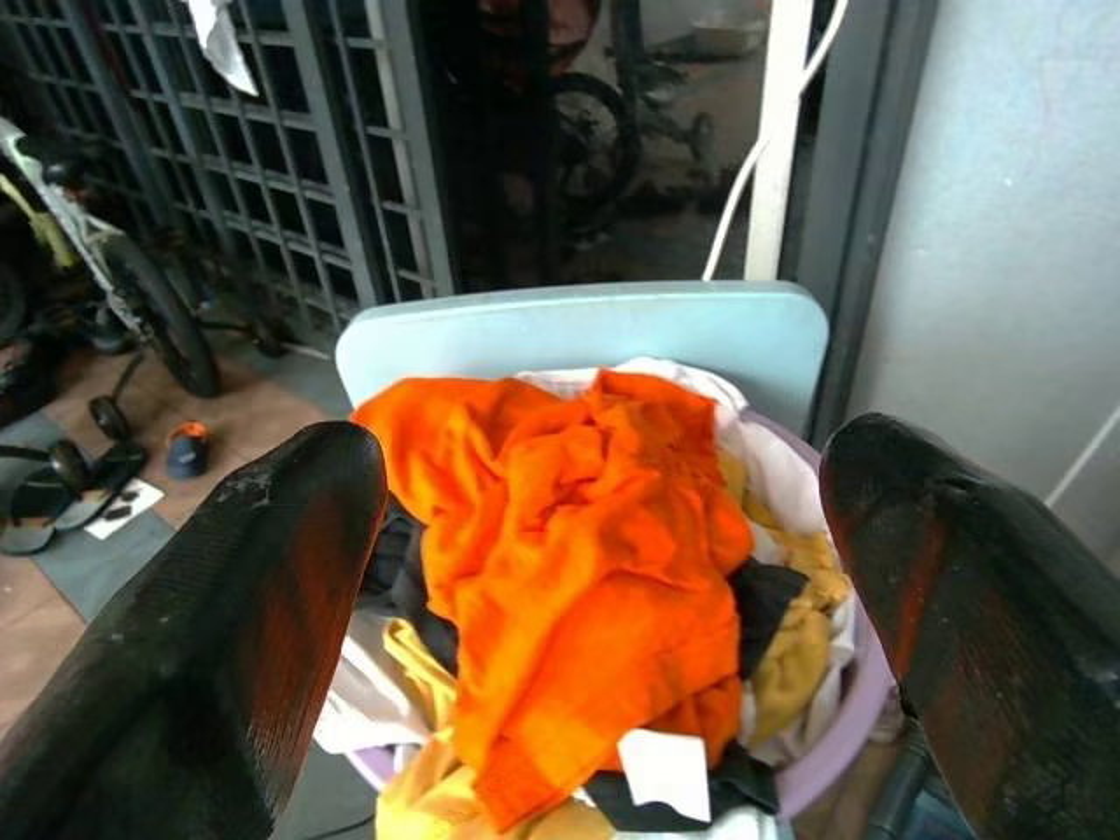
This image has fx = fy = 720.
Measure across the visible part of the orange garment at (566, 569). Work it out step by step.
Real span: about 16.4 cm
Opposite edges: (434, 610), (742, 515)
Span in pixels = sqrt((742 - 434)^2 + (610 - 515)^2) = 322 px
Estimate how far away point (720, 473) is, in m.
0.46
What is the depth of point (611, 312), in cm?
53.3
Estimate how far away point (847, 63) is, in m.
0.71
